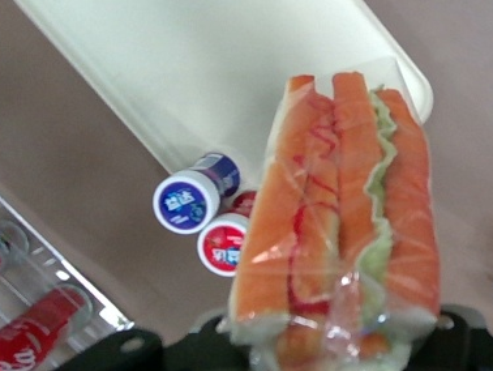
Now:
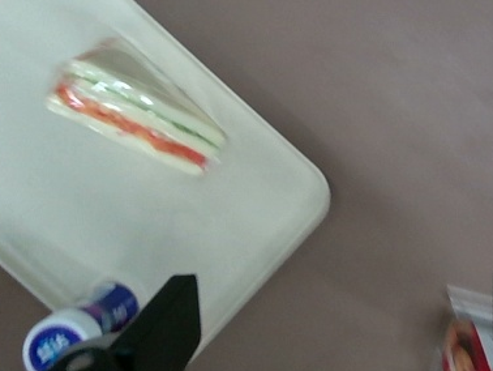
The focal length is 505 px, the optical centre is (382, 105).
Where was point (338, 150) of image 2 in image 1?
[445, 64]
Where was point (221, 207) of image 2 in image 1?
hidden
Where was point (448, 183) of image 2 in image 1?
out of view
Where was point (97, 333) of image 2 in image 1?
[215, 194]
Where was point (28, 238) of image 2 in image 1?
[147, 102]
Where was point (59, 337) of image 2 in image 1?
[185, 194]
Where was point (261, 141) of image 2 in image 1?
[373, 45]
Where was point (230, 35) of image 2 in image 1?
out of view
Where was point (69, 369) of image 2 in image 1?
on the gripper
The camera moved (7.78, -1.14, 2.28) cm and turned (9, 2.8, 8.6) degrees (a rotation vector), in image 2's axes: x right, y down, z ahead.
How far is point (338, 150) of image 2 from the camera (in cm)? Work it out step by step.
Same point in image 1: (445, 64)
Lens distortion: small
Without the rotation = (445, 64) rotated by (-9, -2.8, -8.6) degrees = (419, 136)
Parallax in x = 419 − 338 = 81 px
Pixels from centre = 419 − 382 = 37 px
Depth = (focal length × move right − pixels from centre × move ahead) ÷ parallax = (505 × 7.78 − 37 × 2.28) ÷ 81 = (3928.9 − 84.36) ÷ 81 = 3844.54 ÷ 81 = 47.5 cm
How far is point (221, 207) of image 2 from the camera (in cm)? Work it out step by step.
Same point in image 1: hidden, so can't triangulate
Depth ≈ 47.4 cm
